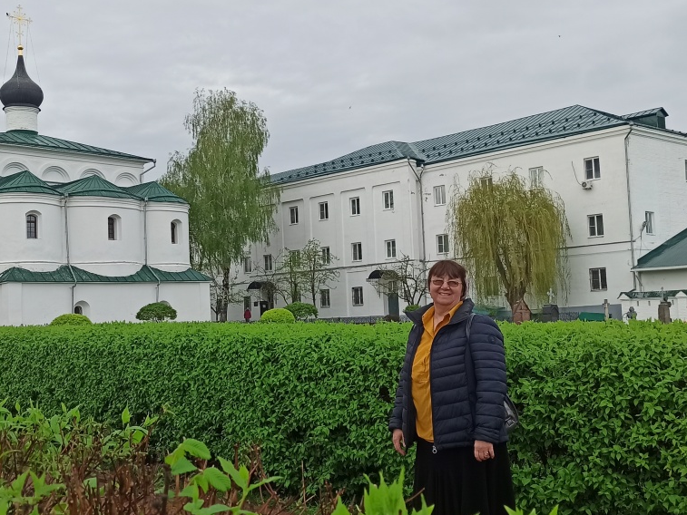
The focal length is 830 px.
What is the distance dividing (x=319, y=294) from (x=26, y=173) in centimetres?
1948

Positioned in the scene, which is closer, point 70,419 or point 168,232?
point 70,419

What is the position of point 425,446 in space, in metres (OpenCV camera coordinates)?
(0.49, 1.16, 5.09)

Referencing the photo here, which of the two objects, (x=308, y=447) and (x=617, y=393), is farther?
(x=308, y=447)

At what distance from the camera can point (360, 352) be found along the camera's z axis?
6894 mm

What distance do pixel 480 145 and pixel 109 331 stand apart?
36.1 meters

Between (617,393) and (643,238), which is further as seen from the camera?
(643,238)

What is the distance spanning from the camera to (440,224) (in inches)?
1761

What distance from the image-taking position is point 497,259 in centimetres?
3721

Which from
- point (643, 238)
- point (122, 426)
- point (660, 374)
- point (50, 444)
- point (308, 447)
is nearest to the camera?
point (50, 444)

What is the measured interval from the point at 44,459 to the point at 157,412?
576cm

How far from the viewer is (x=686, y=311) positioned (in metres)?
32.7

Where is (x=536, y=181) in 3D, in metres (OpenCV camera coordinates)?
(9.10, -3.59, 40.13)

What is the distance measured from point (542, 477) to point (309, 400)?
7.20 feet

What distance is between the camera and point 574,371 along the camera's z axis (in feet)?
18.6

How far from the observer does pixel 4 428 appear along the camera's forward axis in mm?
3618

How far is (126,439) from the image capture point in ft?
12.0

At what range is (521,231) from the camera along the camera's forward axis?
36.9 meters

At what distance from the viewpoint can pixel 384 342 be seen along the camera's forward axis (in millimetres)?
6766

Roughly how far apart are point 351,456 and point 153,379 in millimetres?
2927

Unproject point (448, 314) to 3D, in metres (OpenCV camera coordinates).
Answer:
(0.62, 0.34, 5.02)

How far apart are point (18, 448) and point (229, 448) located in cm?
490

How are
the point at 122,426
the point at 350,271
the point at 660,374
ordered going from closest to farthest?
the point at 660,374 < the point at 122,426 < the point at 350,271
